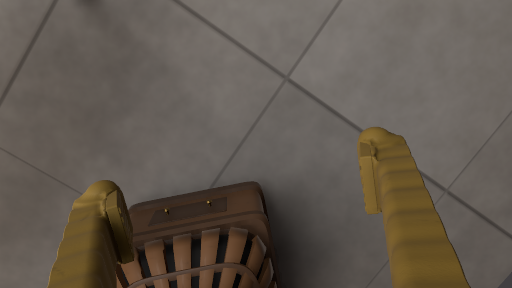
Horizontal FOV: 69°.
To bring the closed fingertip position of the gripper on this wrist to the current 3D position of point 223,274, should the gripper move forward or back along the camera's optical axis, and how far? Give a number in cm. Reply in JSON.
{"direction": "forward", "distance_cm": 79.3}

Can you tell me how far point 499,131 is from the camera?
4.842ft

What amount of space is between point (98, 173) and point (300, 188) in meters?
0.78

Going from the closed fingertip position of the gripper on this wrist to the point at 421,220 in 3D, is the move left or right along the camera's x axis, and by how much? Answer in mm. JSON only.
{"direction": "right", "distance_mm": 62}

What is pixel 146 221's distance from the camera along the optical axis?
126.0cm

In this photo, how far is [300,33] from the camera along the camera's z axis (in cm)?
134.1

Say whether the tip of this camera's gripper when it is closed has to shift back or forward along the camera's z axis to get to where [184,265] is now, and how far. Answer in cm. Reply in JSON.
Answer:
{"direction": "forward", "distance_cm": 81.3}

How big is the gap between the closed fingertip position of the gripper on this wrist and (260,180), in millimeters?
1241

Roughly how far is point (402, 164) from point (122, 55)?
4.293ft

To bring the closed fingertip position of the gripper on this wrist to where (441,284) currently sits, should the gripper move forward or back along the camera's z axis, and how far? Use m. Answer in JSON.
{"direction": "back", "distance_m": 0.139}

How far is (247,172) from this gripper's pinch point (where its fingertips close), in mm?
1227

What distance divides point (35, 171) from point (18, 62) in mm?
399

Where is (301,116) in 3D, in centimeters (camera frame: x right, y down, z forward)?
(17.1, -10.3, 141.5)

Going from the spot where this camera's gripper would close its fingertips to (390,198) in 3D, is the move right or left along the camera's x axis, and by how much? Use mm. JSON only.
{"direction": "right", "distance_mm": 59}

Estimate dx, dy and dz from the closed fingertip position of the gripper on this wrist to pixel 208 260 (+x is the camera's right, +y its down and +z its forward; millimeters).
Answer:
(-124, 300, 815)

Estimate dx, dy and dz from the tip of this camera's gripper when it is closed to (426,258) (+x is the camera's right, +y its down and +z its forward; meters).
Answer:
(0.055, 0.007, -0.129)

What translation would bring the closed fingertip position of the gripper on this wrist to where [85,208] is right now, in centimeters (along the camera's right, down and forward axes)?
(-8.3, 0.9, -3.3)

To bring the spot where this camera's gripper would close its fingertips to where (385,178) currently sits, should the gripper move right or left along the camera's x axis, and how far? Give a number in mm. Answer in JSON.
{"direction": "right", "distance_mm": 64}

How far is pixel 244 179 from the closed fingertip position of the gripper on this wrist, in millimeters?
1236

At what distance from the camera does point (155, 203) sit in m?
1.37
